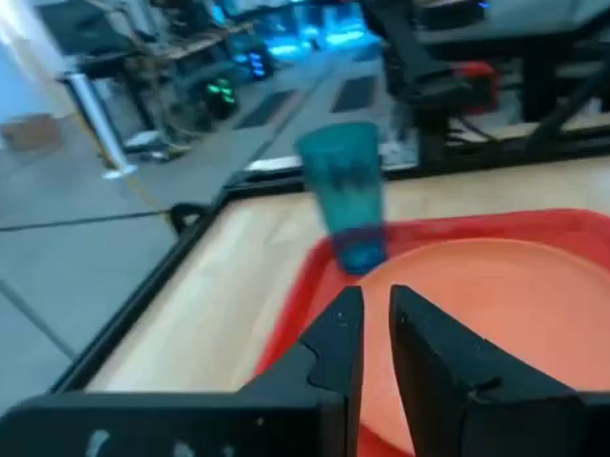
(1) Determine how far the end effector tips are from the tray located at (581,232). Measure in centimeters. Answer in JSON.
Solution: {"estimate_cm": 43.6}
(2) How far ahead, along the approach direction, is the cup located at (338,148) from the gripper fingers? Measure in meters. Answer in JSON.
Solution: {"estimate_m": 0.324}
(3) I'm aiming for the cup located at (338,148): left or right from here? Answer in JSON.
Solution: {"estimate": "left"}
